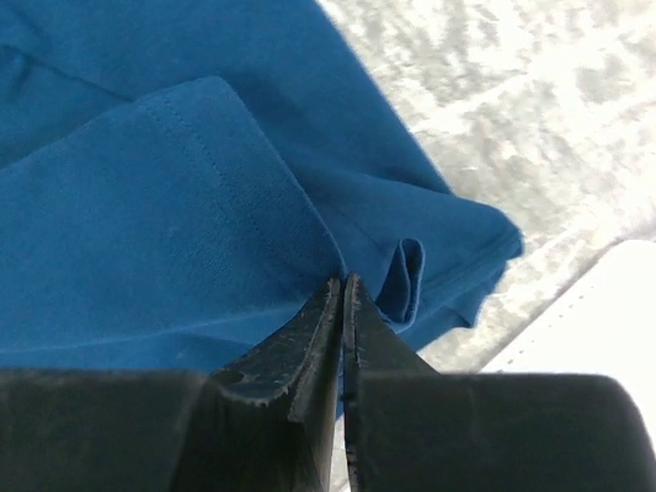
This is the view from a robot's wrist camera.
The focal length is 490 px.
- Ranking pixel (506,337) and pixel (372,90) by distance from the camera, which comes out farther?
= pixel (506,337)
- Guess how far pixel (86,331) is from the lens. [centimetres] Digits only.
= 16.3
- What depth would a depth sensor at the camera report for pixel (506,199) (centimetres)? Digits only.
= 26.3
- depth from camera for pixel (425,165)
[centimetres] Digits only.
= 22.2
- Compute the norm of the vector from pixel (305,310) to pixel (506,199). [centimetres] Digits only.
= 18.7
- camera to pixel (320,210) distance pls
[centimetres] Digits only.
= 20.0
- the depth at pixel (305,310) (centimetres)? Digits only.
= 11.3
